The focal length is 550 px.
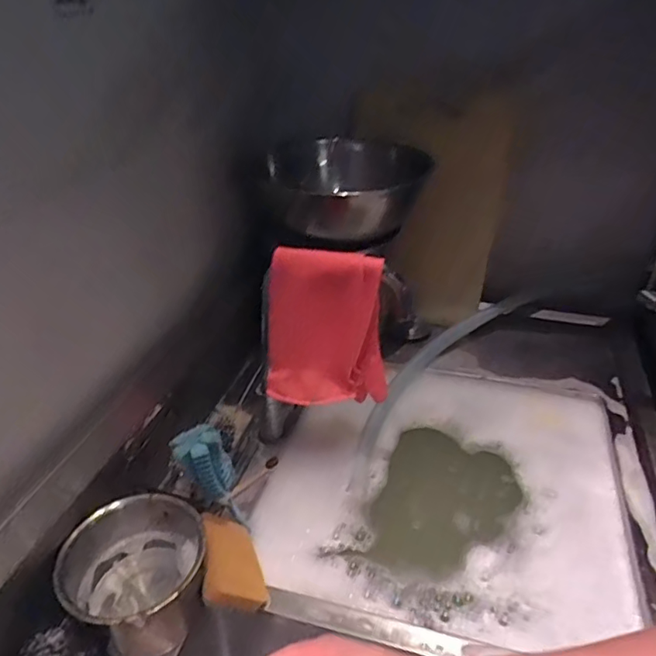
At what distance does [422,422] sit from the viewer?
0.992 m

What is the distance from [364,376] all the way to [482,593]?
12.50 inches

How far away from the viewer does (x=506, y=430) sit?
96.4 centimetres

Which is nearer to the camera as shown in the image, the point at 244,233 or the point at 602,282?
the point at 244,233

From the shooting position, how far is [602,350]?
1.193 m

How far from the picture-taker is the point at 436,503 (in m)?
0.831

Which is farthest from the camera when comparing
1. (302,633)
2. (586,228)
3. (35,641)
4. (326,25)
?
(586,228)

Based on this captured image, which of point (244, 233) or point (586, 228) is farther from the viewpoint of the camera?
point (586, 228)

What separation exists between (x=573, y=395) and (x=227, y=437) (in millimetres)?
660

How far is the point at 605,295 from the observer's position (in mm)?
1434

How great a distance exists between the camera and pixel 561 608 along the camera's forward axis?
68.0 centimetres

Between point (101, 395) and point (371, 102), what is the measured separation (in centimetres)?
71.4

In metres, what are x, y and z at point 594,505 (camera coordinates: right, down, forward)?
(0.399, 0.266, 0.826)

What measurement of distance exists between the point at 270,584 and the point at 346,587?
9.9cm

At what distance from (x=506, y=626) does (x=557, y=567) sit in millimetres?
117

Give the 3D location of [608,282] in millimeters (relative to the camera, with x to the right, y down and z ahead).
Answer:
(703, -114, 1383)

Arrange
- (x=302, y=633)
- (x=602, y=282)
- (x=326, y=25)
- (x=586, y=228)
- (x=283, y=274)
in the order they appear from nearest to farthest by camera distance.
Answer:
(x=302, y=633) → (x=283, y=274) → (x=326, y=25) → (x=586, y=228) → (x=602, y=282)

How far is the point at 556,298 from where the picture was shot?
1450 millimetres

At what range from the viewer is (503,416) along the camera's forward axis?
0.997 m

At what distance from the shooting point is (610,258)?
1.308 meters

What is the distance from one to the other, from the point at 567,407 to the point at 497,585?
417 mm

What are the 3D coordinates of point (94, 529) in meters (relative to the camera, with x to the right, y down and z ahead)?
(-0.275, 0.238, 0.651)

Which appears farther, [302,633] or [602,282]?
[602,282]
